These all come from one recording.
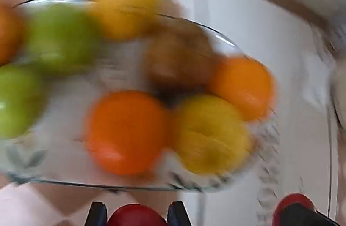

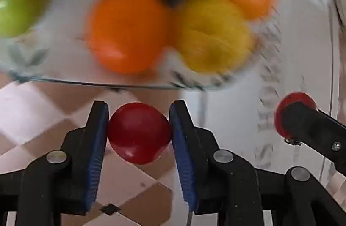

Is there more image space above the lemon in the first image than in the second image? yes
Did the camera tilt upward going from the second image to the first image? yes
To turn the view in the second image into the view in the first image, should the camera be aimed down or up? up
